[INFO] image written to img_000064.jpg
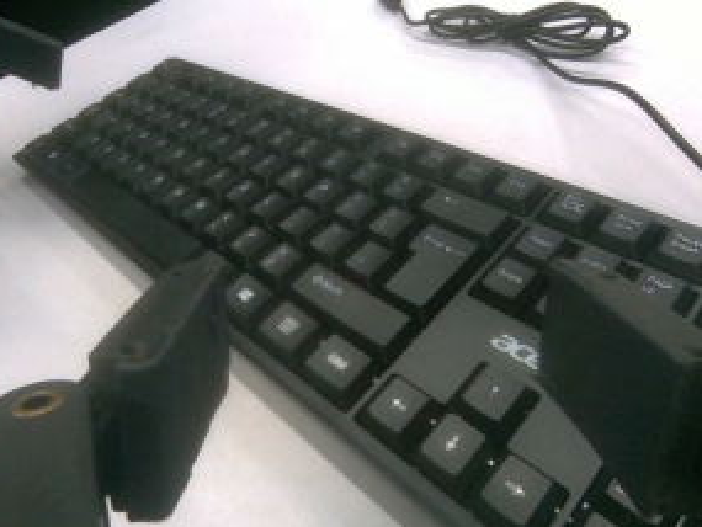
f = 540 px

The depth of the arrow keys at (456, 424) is 14.7 cm.
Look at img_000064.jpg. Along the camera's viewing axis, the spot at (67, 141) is 31.4 cm out.
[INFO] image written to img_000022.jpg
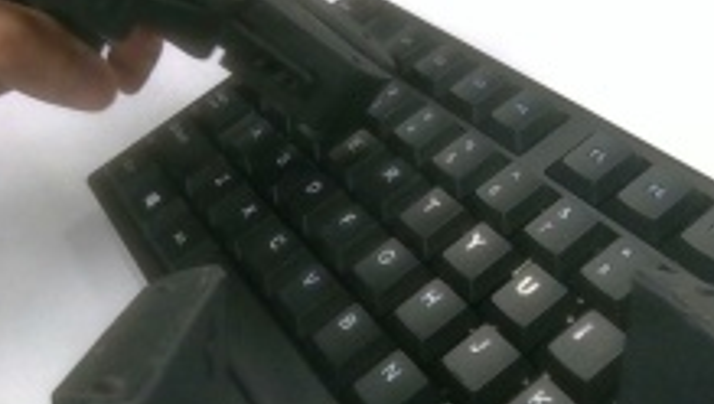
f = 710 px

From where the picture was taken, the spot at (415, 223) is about 18.9 cm away.
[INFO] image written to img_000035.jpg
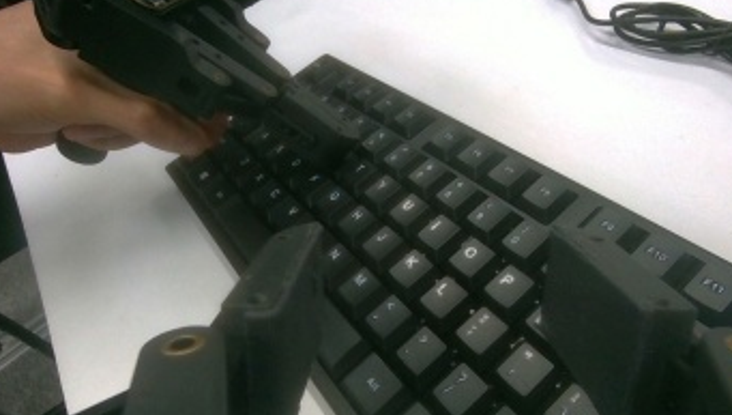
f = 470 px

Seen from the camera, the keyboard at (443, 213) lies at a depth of 19.8 cm.
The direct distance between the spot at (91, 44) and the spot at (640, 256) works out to 21.8 cm.
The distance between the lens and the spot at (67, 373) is 22.6 cm.
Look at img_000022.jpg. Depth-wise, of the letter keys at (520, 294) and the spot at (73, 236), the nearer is the letter keys at (520, 294).
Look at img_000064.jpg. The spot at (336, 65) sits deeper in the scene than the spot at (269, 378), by 16.7 cm.
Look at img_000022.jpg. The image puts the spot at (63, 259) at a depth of 25.4 cm.
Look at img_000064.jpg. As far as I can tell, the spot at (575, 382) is 8.7 cm from the camera.
